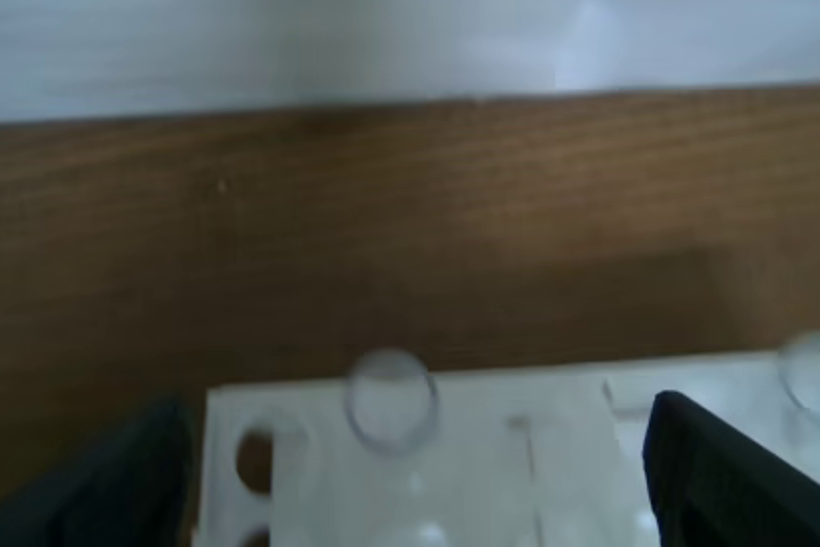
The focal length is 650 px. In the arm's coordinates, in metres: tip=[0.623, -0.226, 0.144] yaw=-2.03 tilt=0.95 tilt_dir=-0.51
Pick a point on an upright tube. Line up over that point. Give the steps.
Upright tube: at (391, 398)
Where the gripper would land: (410, 465)
Error right in the image ~ -0.005 m
Error up in the image ~ 0.014 m
Image right, in the arm's axes = (cos(yaw), sin(yaw)) = (cos(-2.03), sin(-2.03)) = (-0.443, -0.896)
Image up, in the arm's axes = (-sin(yaw), cos(yaw)) = (0.896, -0.443)
Move = error right * image right + error up * image up = -0.005 * (-0.443, -0.896) + 0.014 * (0.896, -0.443) = (0.015, -0.002) m
New position = tip + move = (0.623, -0.226) + (0.015, -0.002) = (0.638, -0.228) m
Distance to move = sqrt(0.015**2 + (-0.002)**2) = 0.015 m
Already lined up (within 0.02 m)? 0.015 < 0.02, so yes
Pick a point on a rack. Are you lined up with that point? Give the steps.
Rack: at (588, 462)
Where the gripper would land: (410, 465)
Error right in the image ~ 0.041 m
Error up in the image ~ 0.003 m
Image right, in the arm's axes = (cos(yaw), sin(yaw)) = (cos(-2.03), sin(-2.03)) = (-0.443, -0.896)
Image up, in the arm's axes = (-sin(yaw), cos(yaw)) = (0.896, -0.443)
Move = error right * image right + error up * image up = 0.041 * (-0.443, -0.896) + 0.003 * (0.896, -0.443) = (-0.015, -0.038) m
New position = tip + move = (0.623, -0.226) + (-0.015, -0.038) = (0.608, -0.264) m
Distance to move = sqrt((-0.015)**2 + (-0.038)**2) = 0.041 m
Lined up (within 0.02 m)? 0.041 >= 0.02, so no
